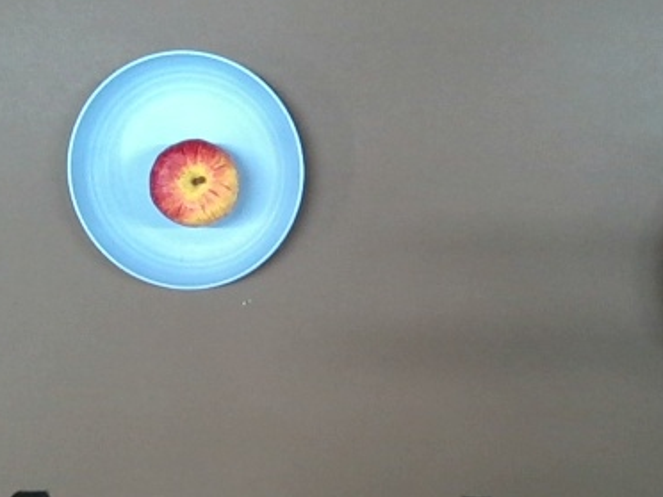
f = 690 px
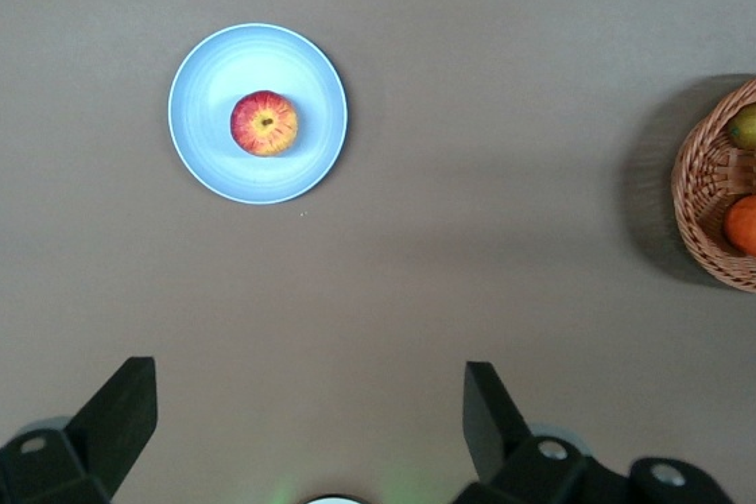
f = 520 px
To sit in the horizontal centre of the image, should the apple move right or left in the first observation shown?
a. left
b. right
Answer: b.
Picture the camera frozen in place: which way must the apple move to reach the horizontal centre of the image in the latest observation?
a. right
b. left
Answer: a.
